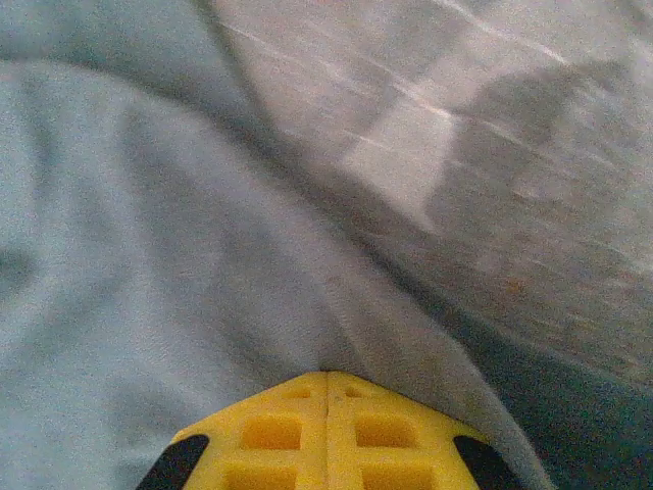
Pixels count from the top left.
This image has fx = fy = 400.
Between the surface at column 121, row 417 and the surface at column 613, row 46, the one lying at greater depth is the surface at column 121, row 417.
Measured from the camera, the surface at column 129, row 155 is 101 mm away.
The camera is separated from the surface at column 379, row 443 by 73 mm.
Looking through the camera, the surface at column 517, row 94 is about 68 mm away.
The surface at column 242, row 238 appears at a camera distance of 94 mm.
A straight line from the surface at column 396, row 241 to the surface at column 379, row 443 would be 39 mm long.
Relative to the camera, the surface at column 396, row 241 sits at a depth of 82 mm.
